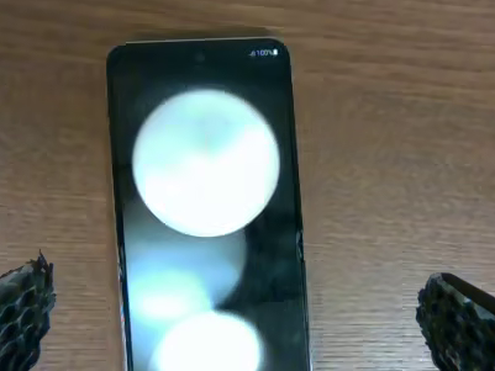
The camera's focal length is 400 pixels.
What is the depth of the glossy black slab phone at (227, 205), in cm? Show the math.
True size ≈ 7.3 cm
Opposite edges: (115, 213), (299, 201)
Size in the image = √((299 − 115)² + (213 − 201)²) = 184 px
Distance from the camera = focal length × true size / size in the image = 400 × 7.3 / 184 = 15.9 cm
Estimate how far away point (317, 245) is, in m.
0.17
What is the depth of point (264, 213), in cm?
16.1
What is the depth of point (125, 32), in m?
0.16
